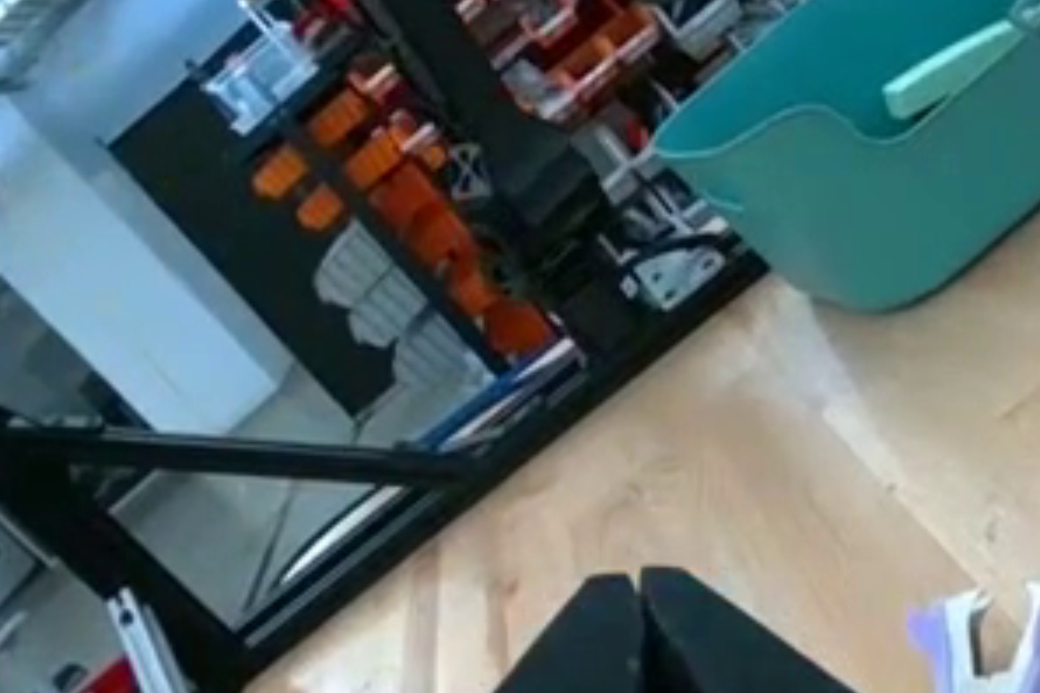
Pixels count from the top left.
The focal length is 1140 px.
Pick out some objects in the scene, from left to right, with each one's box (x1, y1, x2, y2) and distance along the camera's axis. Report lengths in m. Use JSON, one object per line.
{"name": "orange storage bin", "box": [252, 144, 308, 200], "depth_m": 2.830}
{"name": "orange storage bin", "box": [595, 7, 662, 66], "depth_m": 2.312}

